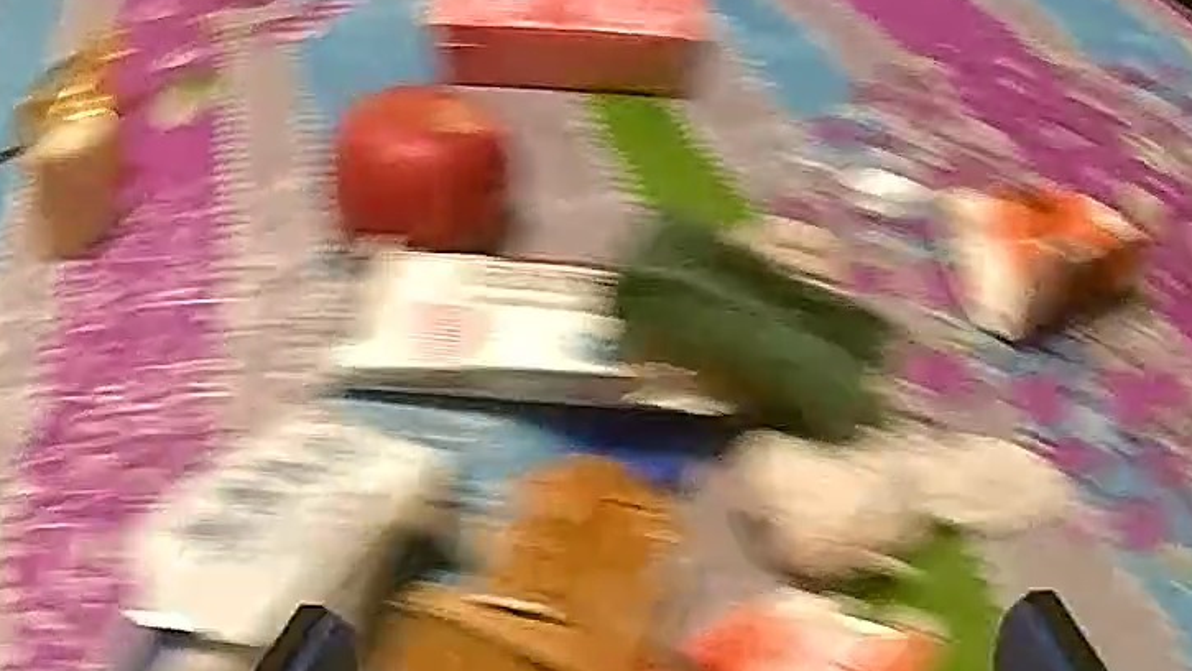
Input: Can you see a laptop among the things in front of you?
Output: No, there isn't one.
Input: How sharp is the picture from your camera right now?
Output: Very blurry, with motion blur.
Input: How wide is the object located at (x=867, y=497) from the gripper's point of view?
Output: ~3.8 centimeters
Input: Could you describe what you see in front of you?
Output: I see a blurred view of many objects scattered over a colorful cloth with pink, blue, green and pale areas. There is a round red object, a reddish box, some whitish box-like items, a dark green object and some orange-brown and pale items. Two dark gripper tips show at the bottom edge.
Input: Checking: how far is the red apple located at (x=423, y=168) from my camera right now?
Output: ~35.7 centimeters
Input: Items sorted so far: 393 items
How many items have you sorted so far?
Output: I have sorted 393 items so far.
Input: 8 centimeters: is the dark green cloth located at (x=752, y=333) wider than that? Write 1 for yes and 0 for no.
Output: 0
